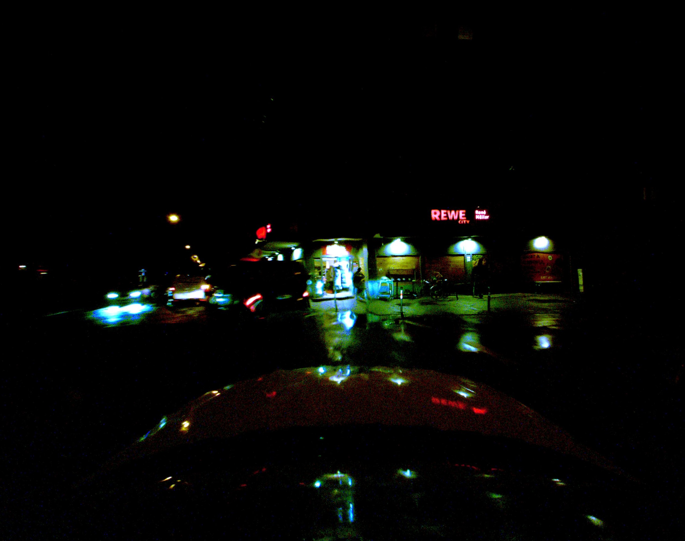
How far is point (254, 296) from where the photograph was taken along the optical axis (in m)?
6.70

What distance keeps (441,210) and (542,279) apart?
27.1 feet

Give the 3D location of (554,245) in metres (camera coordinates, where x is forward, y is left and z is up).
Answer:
(15.68, -12.65, 1.43)

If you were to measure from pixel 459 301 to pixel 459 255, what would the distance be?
13.4ft

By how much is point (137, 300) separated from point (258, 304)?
1777 centimetres

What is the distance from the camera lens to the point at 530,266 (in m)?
15.5

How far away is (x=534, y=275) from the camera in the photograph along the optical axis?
51.0 ft

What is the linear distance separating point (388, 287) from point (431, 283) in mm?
2498

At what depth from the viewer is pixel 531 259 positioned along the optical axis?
51.2 ft

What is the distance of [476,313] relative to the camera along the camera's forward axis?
356 inches

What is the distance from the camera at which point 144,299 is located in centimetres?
1895

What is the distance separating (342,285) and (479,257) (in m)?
9.25

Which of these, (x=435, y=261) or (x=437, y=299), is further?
(x=435, y=261)

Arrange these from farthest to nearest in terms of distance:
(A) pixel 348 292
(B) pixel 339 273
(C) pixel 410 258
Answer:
(B) pixel 339 273
(A) pixel 348 292
(C) pixel 410 258

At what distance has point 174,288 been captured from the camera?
1453 cm

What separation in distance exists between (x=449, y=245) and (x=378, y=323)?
619 centimetres

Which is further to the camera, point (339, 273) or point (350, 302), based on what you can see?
point (339, 273)

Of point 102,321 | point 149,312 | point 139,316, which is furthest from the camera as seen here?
point 149,312

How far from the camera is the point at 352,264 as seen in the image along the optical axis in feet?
51.9

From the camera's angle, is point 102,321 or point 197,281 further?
point 197,281

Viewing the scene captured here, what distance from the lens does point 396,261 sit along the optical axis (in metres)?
14.9

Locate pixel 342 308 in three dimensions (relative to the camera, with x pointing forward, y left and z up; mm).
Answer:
(11247, 227, -1717)

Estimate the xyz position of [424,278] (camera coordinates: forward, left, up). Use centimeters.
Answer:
(1504, -455, -57)
